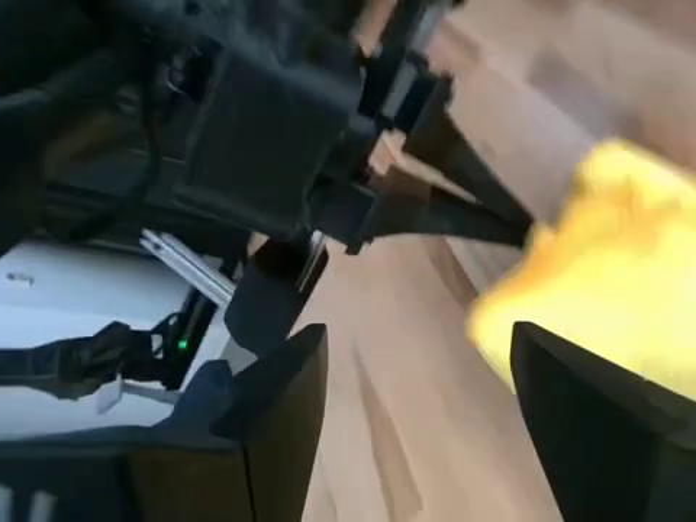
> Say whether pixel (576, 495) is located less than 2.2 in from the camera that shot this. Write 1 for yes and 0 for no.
0
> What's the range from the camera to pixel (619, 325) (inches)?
I'd say 5.8 in.
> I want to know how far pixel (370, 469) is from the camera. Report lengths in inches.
Around 11.0 in.
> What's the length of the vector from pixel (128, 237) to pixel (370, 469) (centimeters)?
I'd say 36.4 cm.
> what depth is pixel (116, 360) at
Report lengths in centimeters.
I'd say 62.5 cm.
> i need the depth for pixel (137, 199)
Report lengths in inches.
I'd estimate 18.8 in.
